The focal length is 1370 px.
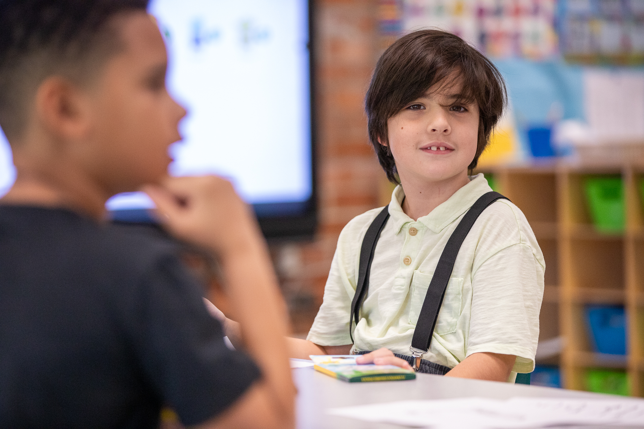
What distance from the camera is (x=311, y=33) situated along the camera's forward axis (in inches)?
227

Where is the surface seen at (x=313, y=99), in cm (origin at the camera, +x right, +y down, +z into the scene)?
(-4, -49, 582)

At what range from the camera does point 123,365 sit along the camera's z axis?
1.11m

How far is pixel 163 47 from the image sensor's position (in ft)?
4.07

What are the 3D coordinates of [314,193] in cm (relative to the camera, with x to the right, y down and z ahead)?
(-3, -9, 582)

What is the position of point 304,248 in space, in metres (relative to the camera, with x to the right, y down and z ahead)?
(-0.08, 0.15, 6.30)

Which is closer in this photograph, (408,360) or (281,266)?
(408,360)

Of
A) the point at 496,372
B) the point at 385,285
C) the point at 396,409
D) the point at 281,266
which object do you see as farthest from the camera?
the point at 281,266

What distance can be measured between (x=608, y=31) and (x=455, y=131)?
5190 millimetres

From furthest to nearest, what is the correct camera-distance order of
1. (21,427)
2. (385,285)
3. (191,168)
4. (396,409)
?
(191,168), (385,285), (396,409), (21,427)

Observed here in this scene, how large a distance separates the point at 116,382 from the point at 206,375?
0.28 ft

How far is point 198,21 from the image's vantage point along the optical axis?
16.9 feet

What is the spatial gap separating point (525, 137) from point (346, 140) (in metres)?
1.02

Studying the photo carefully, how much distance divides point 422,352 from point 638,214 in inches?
153

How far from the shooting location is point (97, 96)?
1.17 metres

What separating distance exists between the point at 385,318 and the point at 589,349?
13.3 ft

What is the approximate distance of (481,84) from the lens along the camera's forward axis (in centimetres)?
241

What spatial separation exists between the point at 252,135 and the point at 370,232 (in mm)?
2896

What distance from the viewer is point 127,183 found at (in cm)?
122

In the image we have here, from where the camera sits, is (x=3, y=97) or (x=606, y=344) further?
(x=606, y=344)

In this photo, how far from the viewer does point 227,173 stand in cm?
517

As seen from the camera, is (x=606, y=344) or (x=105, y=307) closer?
(x=105, y=307)

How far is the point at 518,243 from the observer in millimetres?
2164
